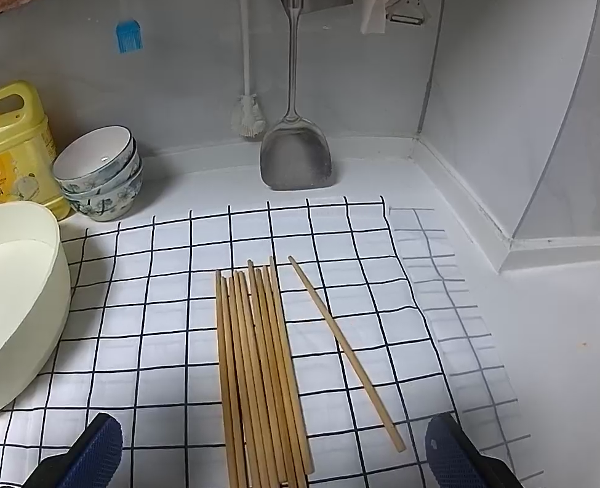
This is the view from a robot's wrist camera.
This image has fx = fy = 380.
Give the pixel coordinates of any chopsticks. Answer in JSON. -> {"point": [263, 382]}
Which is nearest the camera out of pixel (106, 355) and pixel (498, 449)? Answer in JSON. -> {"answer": "pixel (498, 449)"}
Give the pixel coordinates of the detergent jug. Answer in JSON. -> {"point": [11, 148]}
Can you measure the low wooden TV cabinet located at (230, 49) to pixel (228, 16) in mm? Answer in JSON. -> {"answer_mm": null}
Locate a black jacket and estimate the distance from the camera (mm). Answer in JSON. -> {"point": null, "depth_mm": null}
